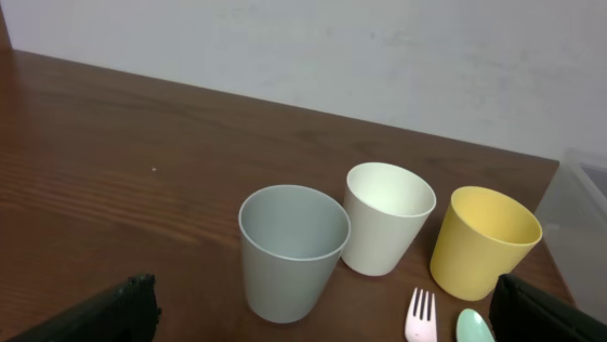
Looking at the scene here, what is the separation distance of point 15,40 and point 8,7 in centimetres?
5.4

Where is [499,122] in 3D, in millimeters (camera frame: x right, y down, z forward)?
(333, -82, 578)

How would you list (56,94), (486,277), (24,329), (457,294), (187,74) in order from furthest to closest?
(187,74), (56,94), (457,294), (486,277), (24,329)

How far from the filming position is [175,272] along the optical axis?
0.955 ft

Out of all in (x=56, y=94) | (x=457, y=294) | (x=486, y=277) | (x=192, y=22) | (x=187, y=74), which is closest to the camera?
(x=486, y=277)

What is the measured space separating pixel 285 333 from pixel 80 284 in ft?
0.52

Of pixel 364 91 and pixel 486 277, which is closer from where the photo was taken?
pixel 486 277

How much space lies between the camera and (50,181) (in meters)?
0.36

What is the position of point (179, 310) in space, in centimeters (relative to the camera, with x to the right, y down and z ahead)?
(-9.2, 10.3, 26.4)

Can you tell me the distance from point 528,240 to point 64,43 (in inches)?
28.71

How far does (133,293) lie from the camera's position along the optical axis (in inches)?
3.41

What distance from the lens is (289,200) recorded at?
278mm

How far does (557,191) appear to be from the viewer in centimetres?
37.5

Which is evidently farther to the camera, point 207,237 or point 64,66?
point 64,66

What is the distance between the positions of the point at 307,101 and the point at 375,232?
1.210ft

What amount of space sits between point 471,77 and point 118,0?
569 mm

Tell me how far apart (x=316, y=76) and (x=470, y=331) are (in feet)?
1.42

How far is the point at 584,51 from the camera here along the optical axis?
1.643 feet

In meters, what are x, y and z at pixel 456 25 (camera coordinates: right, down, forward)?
(0.227, -0.217, 0.508)

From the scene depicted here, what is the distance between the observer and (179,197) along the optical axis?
0.37m

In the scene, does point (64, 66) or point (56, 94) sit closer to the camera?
point (56, 94)

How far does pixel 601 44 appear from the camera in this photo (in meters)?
0.49

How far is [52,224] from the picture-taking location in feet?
1.02
